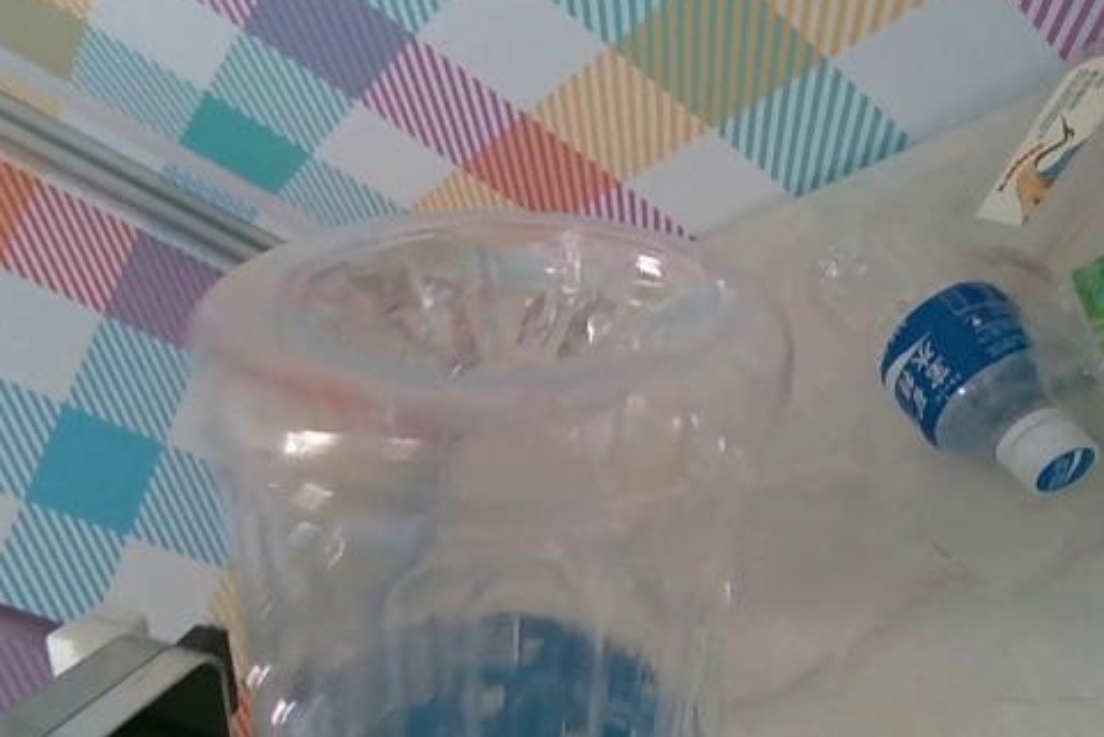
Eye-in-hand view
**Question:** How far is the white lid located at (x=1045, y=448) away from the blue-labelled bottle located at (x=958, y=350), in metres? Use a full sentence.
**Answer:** The white lid located at (x=1045, y=448) and the blue-labelled bottle located at (x=958, y=350) are 0.053 m apart.

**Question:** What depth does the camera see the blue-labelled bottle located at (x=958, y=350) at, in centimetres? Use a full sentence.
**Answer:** From the lens, the blue-labelled bottle located at (x=958, y=350) is about 37.5 cm away.

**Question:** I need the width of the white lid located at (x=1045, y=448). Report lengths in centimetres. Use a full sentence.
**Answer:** Side to side, the width of the white lid located at (x=1045, y=448) is about 3.3 cm.

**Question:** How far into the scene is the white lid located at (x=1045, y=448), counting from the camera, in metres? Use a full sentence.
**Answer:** From where the picture was taken, the white lid located at (x=1045, y=448) is about 0.352 m away.

